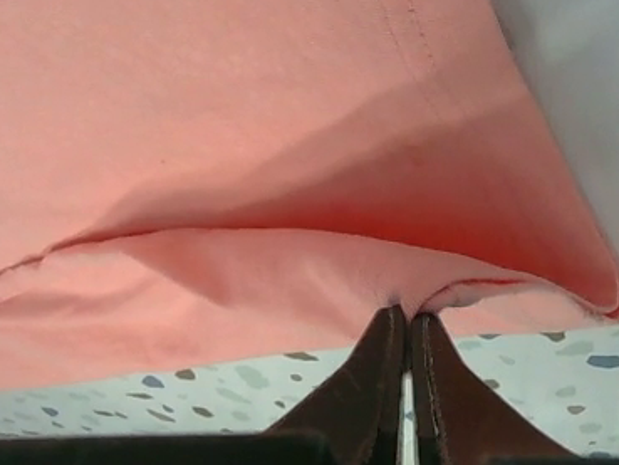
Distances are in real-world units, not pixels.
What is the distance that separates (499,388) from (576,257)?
12.0 cm

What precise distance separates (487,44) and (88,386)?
0.350 metres

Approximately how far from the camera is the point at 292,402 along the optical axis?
0.367 meters

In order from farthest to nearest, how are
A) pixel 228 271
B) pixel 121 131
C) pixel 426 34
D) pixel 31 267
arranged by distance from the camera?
pixel 31 267 > pixel 228 271 > pixel 121 131 > pixel 426 34

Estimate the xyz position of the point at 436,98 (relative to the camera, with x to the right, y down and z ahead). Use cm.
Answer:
(3.3, -3.4, 16.5)

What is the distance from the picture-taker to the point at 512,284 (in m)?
0.192

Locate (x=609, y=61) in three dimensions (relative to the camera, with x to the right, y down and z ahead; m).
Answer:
(0.069, -0.040, 0.143)

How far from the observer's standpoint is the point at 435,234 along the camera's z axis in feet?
0.678

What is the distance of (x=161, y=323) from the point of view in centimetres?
29.9

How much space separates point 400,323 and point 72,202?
0.159 metres

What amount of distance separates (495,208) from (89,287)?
178 mm

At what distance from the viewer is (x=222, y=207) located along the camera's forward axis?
0.226 meters

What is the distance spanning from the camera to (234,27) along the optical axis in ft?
0.542

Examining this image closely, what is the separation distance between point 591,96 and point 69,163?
0.164 meters

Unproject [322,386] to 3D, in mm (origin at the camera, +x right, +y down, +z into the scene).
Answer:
(2, 22, 95)

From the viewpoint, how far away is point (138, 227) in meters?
0.250

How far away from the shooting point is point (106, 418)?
18.45 inches

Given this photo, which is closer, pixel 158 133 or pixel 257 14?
pixel 257 14

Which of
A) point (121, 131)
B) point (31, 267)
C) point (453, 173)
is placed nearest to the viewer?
point (453, 173)

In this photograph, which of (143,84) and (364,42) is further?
(143,84)

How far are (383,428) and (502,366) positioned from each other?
0.713 ft

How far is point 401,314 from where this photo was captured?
0.133 metres

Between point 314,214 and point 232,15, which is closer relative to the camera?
point 232,15
